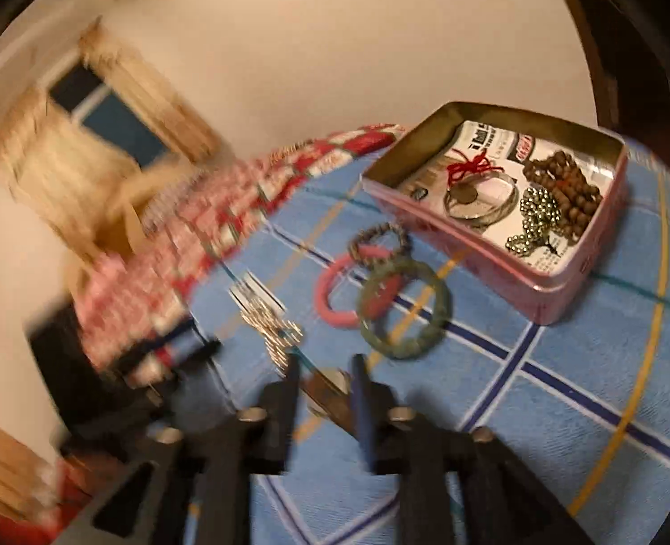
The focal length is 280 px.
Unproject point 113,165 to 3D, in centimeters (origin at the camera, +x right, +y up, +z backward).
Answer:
(-170.0, 88.9, -149.8)

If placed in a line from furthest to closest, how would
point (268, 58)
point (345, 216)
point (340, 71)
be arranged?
point (268, 58)
point (340, 71)
point (345, 216)

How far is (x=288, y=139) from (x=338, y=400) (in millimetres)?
2355

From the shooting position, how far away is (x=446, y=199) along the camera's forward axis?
225 millimetres

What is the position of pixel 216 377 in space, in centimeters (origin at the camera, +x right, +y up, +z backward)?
(-11.8, -10.4, -24.1)

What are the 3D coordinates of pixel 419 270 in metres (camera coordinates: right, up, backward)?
(0.057, 0.002, -0.181)

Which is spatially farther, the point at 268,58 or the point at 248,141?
the point at 248,141

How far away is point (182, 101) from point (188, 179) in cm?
79.8

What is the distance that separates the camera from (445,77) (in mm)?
953

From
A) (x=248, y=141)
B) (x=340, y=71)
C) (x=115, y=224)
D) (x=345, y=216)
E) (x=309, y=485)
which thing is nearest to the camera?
(x=309, y=485)

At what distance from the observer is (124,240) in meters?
1.669

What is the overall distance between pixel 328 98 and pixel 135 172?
5.140ft

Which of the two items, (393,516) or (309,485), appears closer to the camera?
(393,516)

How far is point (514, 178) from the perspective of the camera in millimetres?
193

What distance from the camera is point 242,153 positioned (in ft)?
7.214

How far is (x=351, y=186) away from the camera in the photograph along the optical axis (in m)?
0.323

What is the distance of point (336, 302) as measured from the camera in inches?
8.99

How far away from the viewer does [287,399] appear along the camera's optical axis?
0.086 m

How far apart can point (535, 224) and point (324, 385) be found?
0.606 feet

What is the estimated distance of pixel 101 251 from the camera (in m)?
1.526

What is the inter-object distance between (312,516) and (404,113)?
1615mm

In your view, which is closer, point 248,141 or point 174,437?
point 174,437

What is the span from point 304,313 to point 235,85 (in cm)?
236.4
